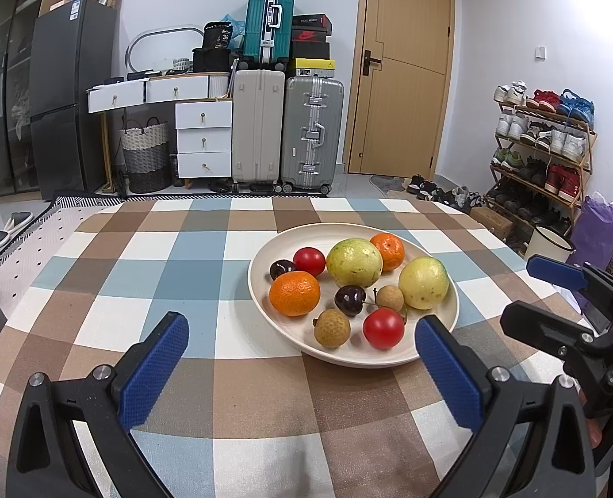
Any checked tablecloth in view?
yep

